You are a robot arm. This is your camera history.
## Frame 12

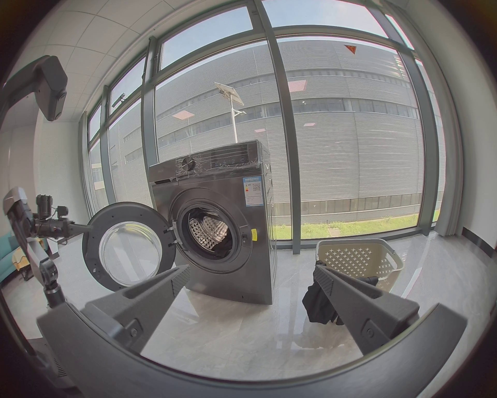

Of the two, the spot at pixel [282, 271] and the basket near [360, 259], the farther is the spot at pixel [282, 271].
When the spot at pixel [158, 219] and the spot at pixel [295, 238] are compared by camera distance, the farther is the spot at pixel [295, 238].
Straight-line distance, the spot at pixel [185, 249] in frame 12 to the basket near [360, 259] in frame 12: 96 cm.
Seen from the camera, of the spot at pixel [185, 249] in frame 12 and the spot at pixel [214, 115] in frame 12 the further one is the spot at pixel [214, 115] in frame 12.
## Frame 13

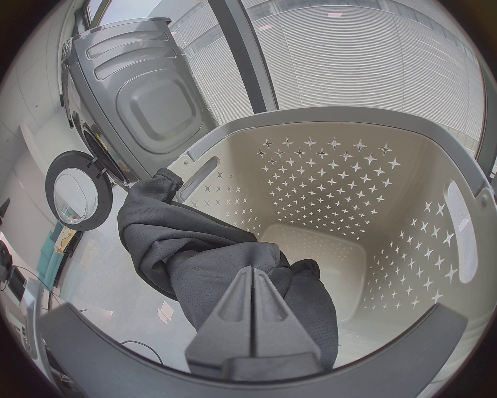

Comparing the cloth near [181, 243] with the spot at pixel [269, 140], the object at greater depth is the spot at pixel [269, 140].
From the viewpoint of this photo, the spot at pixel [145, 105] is 27 cm away.
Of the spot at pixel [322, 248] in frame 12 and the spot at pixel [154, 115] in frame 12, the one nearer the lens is the spot at pixel [322, 248] in frame 12.
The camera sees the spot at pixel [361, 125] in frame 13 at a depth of 14 cm.
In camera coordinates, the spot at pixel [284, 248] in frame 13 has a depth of 40 cm.
